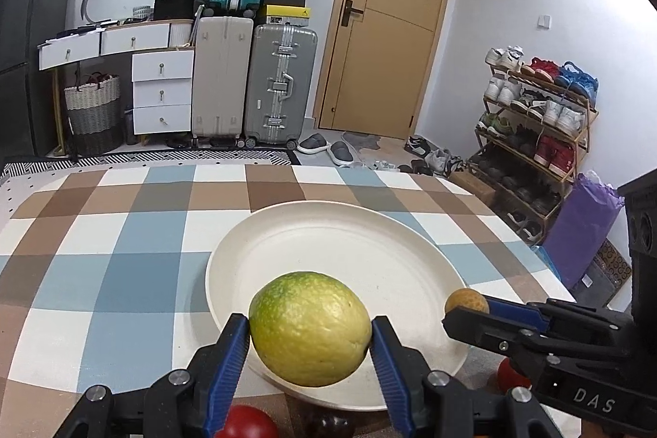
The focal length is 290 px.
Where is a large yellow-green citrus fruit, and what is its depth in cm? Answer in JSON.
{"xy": [310, 328], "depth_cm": 9.8}
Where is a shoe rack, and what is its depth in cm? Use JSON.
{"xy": [535, 127], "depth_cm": 114.5}
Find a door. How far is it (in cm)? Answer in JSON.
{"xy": [388, 35], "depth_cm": 173.3}
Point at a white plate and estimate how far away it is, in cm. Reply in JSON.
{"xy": [344, 240], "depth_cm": 27.2}
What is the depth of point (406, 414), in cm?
6.8
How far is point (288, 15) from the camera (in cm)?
125.6
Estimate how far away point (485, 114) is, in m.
1.35
